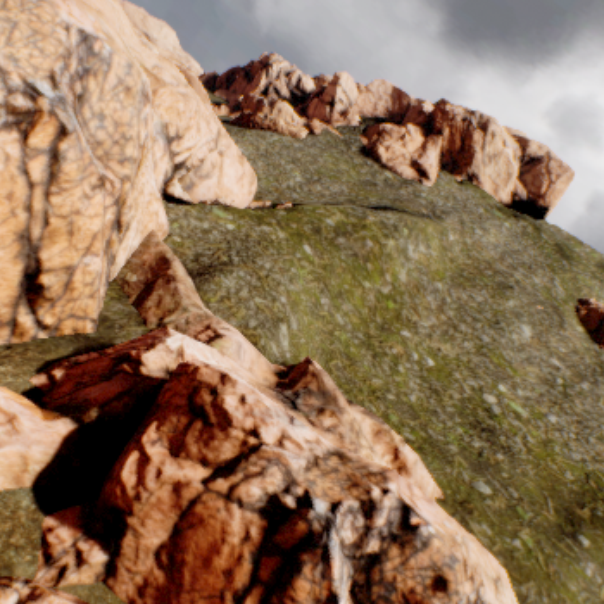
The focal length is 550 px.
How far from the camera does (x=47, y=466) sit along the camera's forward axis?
2030cm

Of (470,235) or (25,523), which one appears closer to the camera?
(25,523)

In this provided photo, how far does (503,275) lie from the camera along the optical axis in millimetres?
72581

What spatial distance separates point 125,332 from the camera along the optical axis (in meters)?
31.1

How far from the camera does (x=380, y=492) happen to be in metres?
19.7

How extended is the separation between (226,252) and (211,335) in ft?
39.7

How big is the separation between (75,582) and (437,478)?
23.7m

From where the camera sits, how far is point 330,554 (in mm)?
17353

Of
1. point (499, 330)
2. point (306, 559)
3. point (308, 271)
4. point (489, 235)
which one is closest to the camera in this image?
point (306, 559)

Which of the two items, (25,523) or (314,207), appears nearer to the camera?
(25,523)

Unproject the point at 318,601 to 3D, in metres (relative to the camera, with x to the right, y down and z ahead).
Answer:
(0.48, 9.38, 16.63)

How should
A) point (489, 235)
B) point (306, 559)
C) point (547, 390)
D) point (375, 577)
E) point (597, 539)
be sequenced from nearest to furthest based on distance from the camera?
point (306, 559), point (375, 577), point (597, 539), point (547, 390), point (489, 235)

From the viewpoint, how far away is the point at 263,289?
132 feet

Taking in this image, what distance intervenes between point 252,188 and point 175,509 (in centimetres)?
4249

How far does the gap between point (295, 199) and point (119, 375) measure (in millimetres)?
48584

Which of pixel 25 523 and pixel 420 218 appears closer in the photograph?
pixel 25 523

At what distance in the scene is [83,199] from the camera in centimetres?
2567

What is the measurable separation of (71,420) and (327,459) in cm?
1060

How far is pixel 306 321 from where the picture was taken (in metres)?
41.3

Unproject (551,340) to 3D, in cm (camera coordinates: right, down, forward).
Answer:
(2772, 463, 6413)

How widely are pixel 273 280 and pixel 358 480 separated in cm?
2371

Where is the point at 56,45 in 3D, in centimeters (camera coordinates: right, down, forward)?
(-1041, -1068, 2341)

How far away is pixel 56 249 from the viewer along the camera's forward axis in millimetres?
25584
